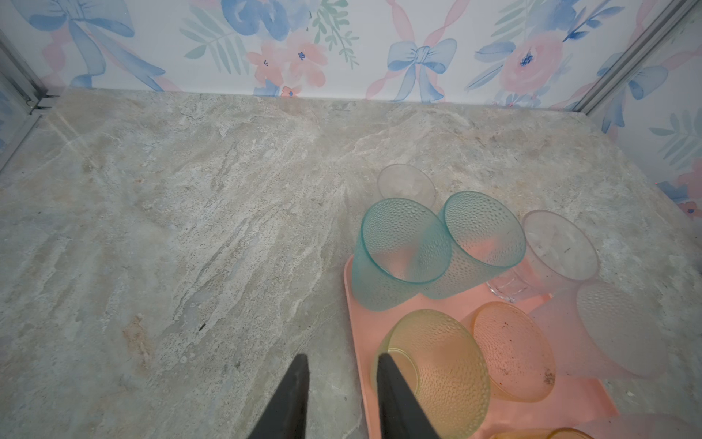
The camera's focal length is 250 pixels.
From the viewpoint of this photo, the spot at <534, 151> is 51.4 cm away.
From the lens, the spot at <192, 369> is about 23.9 cm away.
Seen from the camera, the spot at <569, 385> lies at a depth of 27.9 cm.
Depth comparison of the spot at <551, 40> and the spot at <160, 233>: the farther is the spot at <551, 40>.
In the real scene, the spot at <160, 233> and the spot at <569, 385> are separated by 50.9 cm, point to point.
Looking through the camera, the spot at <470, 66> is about 53.7 cm away.
